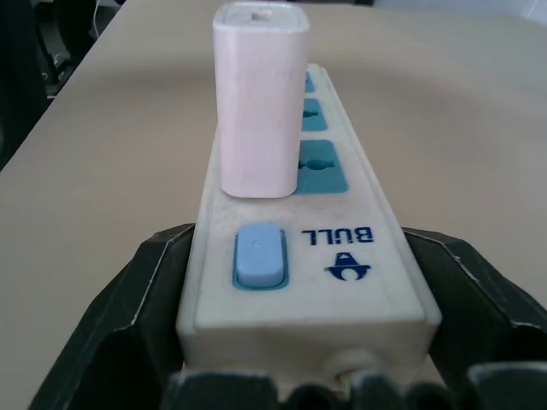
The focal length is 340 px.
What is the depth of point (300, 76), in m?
0.077
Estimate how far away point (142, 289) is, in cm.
6.3
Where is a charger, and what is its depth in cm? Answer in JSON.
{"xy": [258, 97], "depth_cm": 7.7}
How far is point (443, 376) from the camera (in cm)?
6.9
